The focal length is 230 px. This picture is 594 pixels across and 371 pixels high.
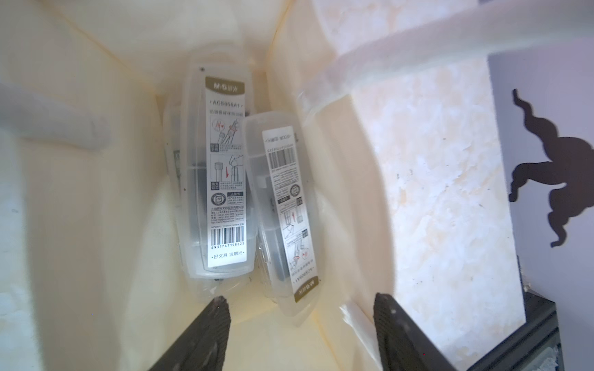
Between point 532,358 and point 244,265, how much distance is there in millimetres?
523

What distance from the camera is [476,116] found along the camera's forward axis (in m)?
0.335

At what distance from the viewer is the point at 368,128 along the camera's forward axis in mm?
274

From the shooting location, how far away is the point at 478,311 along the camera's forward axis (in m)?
0.345

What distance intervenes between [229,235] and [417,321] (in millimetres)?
286

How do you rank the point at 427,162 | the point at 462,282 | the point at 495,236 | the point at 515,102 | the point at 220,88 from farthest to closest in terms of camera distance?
the point at 515,102, the point at 495,236, the point at 462,282, the point at 427,162, the point at 220,88

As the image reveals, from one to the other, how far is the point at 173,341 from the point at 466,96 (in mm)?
436

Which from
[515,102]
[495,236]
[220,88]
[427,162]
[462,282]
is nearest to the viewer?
[220,88]

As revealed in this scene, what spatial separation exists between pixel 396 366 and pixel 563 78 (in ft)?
1.596

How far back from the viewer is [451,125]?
12.55 inches

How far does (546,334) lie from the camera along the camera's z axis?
1.300 feet

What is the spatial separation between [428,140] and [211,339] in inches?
12.66

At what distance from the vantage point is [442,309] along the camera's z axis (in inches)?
12.58

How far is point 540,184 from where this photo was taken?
385 mm

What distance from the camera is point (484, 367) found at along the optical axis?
1.138 ft

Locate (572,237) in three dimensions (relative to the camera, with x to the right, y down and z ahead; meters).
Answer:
(0.439, 0.079, 0.365)

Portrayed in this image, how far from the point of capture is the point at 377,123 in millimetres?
278

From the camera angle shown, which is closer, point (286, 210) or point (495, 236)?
point (286, 210)

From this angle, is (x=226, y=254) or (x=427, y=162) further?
(x=427, y=162)

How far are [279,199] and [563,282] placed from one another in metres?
0.536

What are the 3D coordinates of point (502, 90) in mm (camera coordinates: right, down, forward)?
(364, -158, 403)

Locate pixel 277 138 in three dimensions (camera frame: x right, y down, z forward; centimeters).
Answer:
(-1.3, -2.9, 14.9)
